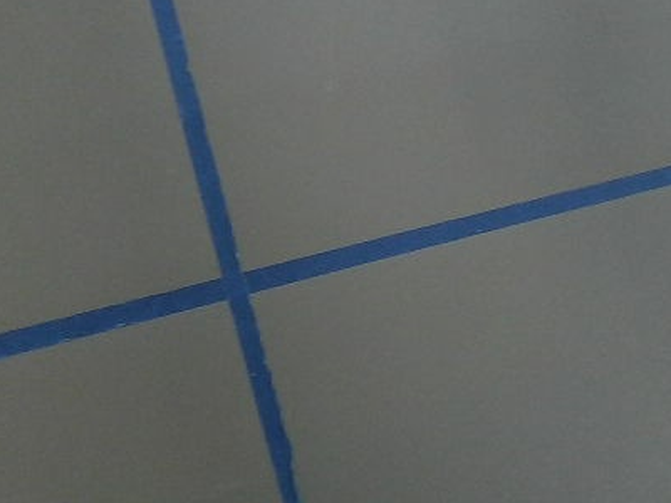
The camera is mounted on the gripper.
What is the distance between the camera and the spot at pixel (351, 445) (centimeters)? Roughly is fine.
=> 35 cm from the camera.
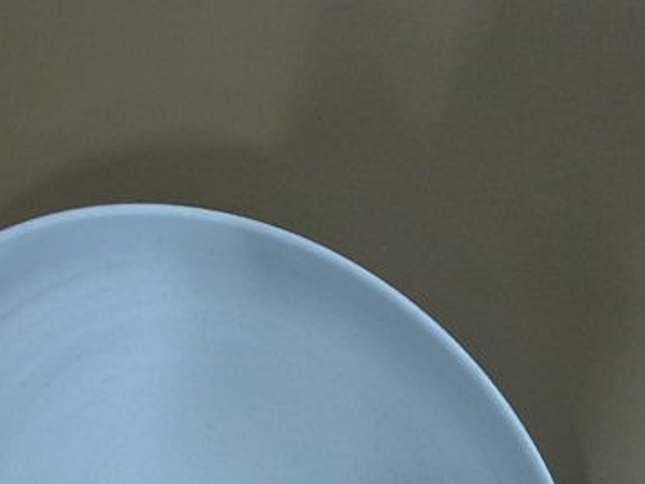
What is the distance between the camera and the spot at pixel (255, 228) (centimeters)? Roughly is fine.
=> 21 cm from the camera.
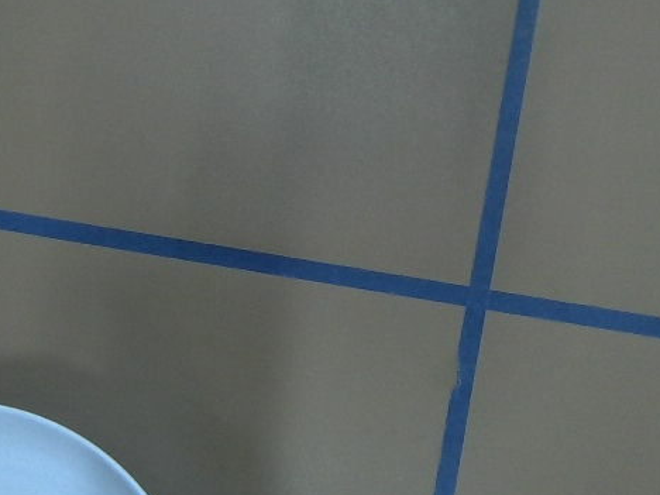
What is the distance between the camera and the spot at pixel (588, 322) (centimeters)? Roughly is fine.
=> 32 cm from the camera.
